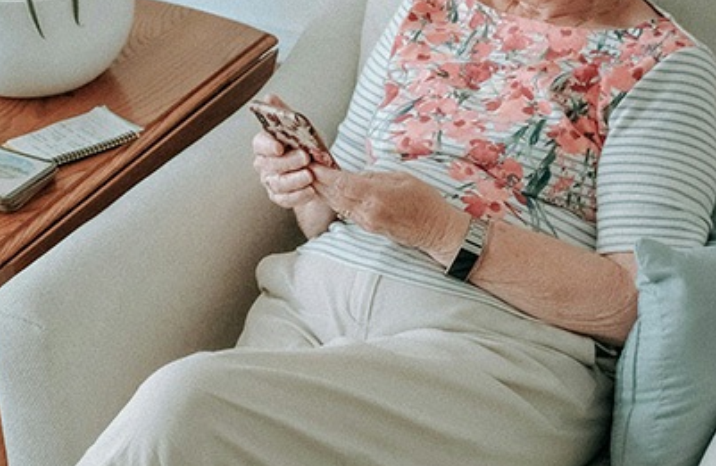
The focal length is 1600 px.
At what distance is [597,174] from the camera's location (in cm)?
172

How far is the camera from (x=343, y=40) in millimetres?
2072

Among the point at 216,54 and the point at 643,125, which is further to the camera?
the point at 216,54

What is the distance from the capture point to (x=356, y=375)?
5.20ft

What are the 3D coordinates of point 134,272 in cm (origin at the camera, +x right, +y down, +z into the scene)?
(-23, 4, 167)

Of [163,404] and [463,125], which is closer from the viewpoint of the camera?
[163,404]

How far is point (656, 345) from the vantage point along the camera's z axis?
1.54 m

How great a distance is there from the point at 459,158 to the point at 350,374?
31 cm

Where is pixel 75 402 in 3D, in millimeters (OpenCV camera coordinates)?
(-282, 169, 1598)

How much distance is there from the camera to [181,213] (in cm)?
175

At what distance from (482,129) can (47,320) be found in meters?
0.52

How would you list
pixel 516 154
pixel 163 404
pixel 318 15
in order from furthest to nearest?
pixel 318 15 > pixel 516 154 > pixel 163 404

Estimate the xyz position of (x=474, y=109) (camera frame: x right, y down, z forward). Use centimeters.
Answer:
(13, -14, 178)

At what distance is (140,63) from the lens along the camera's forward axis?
2.09 m

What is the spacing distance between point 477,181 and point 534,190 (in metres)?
0.06

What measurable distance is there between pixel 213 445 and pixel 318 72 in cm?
68

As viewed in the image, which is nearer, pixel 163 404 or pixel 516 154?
pixel 163 404

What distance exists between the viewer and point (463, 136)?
177 centimetres

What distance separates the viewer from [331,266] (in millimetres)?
1750

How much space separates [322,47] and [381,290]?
461 mm

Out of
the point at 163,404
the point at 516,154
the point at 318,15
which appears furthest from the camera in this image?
the point at 318,15

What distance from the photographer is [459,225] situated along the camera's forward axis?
5.45 feet

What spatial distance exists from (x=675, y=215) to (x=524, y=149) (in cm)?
19
